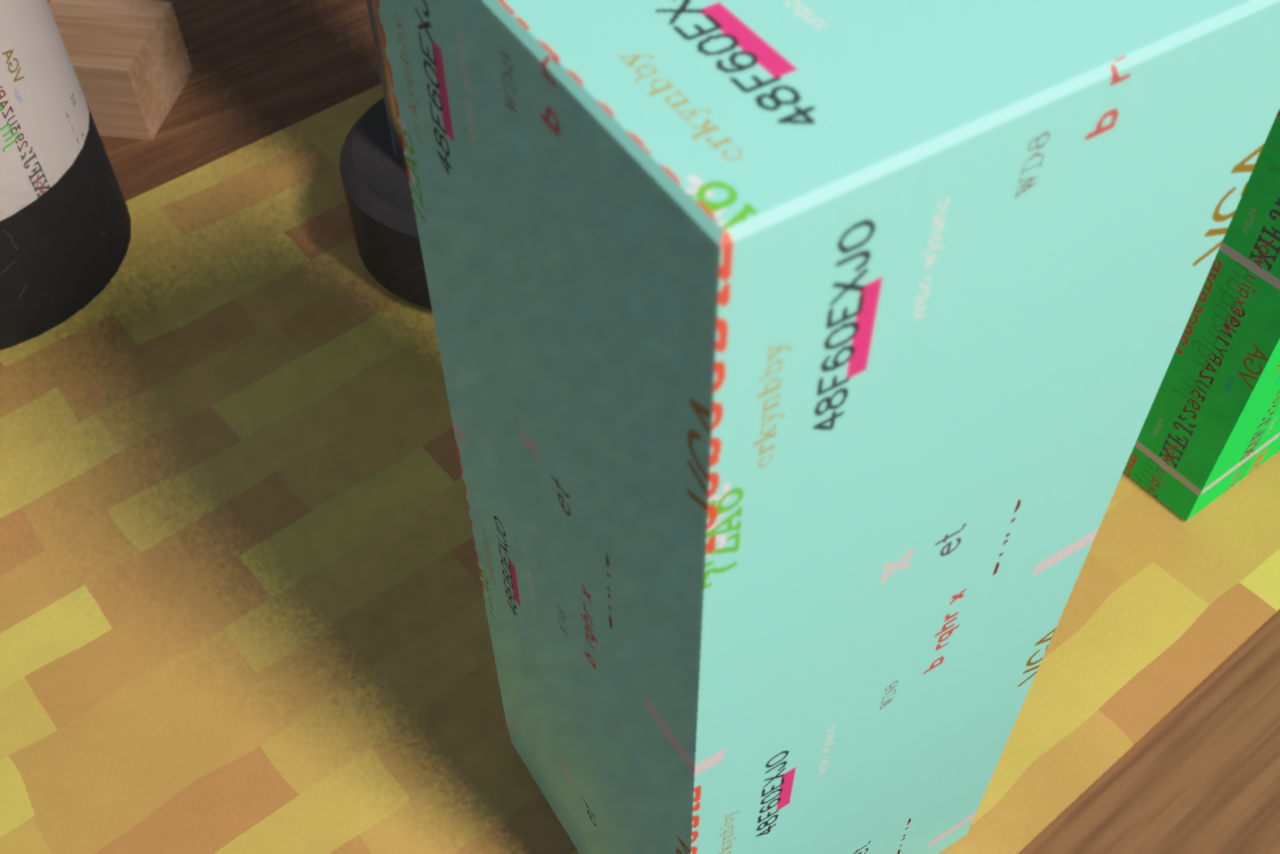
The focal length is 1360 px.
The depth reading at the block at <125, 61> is 42 centimetres.
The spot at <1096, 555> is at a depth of 33 centimetres.
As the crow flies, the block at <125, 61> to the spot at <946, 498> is 35 centimetres.
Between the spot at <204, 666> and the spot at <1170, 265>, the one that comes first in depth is the spot at <1170, 265>.
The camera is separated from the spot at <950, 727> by 23 centimetres.
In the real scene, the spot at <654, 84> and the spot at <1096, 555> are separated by 25 centimetres, point to point.
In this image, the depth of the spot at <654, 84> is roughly 12 centimetres.
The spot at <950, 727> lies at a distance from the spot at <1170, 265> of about 10 centimetres.
